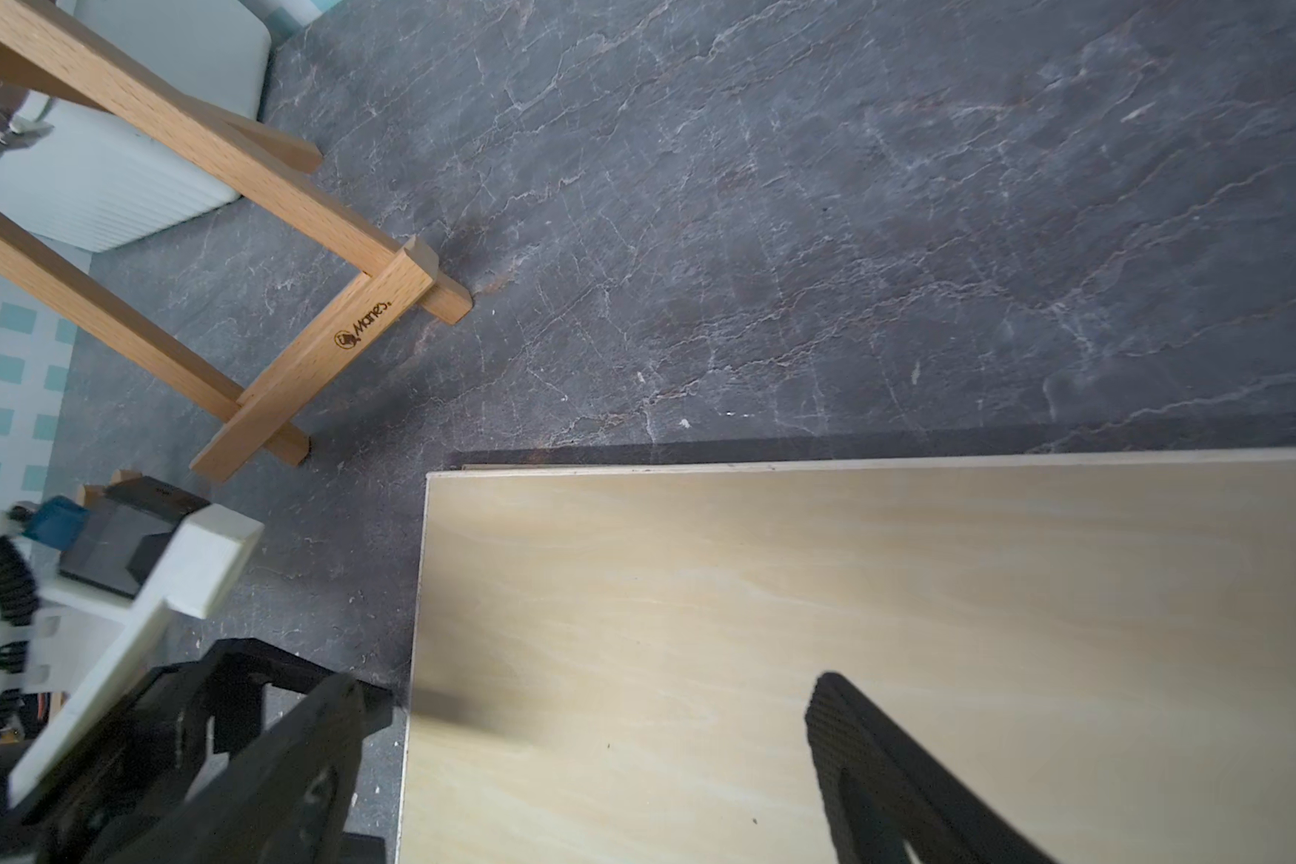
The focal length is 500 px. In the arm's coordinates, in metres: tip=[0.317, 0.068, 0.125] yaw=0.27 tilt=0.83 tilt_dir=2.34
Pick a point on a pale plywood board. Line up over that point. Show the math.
Pale plywood board: at (1066, 608)
Going straight down, the gripper lands at: (733, 638)
Offset right in the image ≈ 0.104 m
Offset up in the image ≈ 0.015 m
Image right, in the arm's axes = (cos(yaw), sin(yaw)) = (cos(0.27), sin(0.27)) = (0.964, 0.267)
Image up, in the arm's axes = (-sin(yaw), cos(yaw)) = (-0.267, 0.964)
Move = offset right × image right + offset up × image up = 0.104 × (0.964, 0.267) + 0.015 × (-0.267, 0.964) = (0.096, 0.042) m
Goal = tip + move = (0.317, 0.068) + (0.096, 0.042) = (0.413, 0.110) m
Length of the move = √(0.096² + 0.042²) = 0.105 m
Lined up to begin with (within 0.02 m)? 0.105 ≥ 0.02, so no
